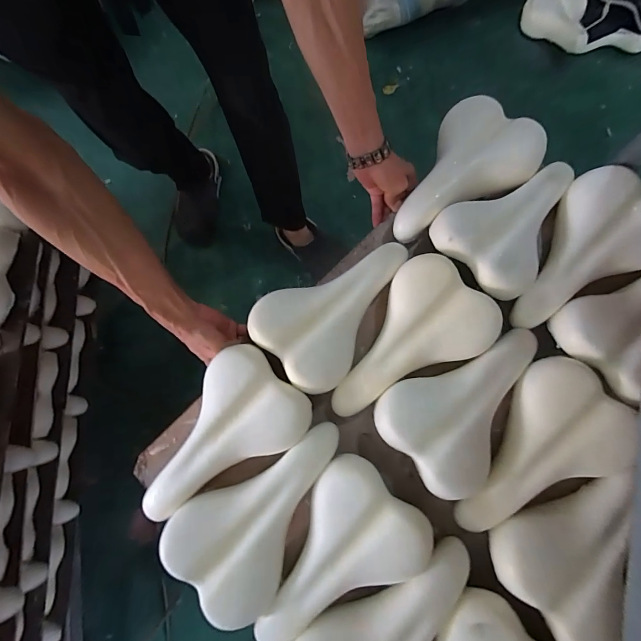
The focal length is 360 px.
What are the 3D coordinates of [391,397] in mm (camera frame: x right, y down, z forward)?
(96, 103, 485)

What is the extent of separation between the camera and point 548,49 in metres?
1.21

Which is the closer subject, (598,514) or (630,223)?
(598,514)

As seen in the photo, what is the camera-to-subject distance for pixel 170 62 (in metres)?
1.16

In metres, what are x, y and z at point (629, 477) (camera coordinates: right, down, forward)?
(0.366, 0.186, 0.425)

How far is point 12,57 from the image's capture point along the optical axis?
50.6cm

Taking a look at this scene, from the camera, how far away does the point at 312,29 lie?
409 mm

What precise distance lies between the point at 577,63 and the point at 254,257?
130.4 cm

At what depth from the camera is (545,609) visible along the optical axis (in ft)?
1.36

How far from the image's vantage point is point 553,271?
0.49 meters

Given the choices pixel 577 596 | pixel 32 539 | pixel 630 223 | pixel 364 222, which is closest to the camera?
pixel 577 596

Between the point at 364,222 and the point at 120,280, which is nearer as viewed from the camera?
the point at 120,280

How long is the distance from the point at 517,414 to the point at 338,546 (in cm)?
28.9

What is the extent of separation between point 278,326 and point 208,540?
28.2 cm

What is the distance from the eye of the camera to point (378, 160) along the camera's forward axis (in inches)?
20.08

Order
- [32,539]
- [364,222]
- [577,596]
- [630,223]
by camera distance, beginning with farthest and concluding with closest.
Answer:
[364,222]
[32,539]
[630,223]
[577,596]

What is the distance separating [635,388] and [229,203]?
1055mm

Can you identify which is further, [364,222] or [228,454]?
[364,222]

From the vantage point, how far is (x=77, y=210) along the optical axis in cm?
37.8

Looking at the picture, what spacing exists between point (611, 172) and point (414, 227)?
0.910 ft

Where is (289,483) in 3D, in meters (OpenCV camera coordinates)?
(-0.039, 0.207, 0.466)

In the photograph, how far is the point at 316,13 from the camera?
396 millimetres

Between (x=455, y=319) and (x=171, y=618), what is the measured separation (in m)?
1.04
